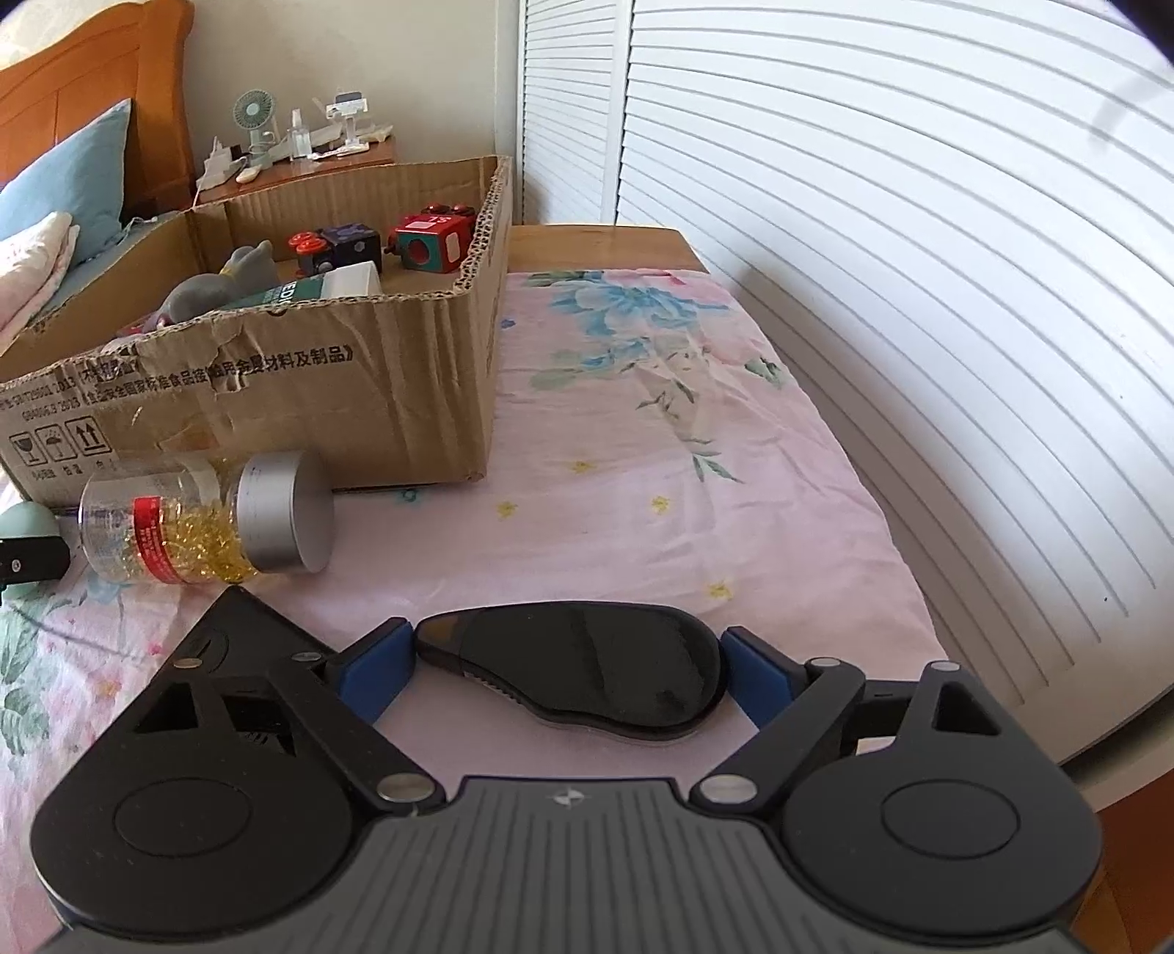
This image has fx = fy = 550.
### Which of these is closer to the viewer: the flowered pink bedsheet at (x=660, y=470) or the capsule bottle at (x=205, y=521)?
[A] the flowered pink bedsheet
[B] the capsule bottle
[B] the capsule bottle

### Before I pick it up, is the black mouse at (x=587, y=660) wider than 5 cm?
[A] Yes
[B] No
[B] No

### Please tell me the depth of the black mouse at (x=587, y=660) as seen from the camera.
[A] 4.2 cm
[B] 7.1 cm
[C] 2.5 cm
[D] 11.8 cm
[D] 11.8 cm

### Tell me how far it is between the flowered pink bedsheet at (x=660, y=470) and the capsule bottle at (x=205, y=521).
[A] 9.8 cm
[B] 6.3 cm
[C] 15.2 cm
[C] 15.2 cm

